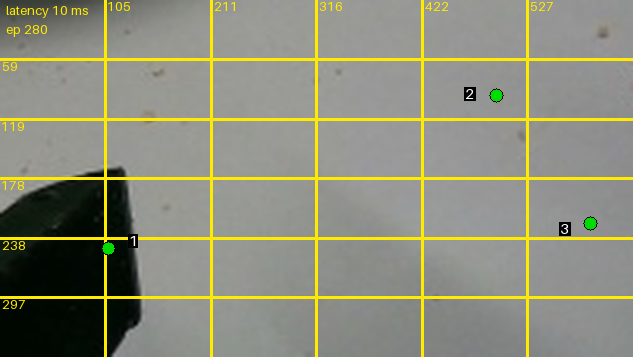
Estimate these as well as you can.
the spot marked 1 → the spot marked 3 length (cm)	8.0
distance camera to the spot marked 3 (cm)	11.8
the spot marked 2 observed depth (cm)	13.7
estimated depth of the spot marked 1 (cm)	8.8
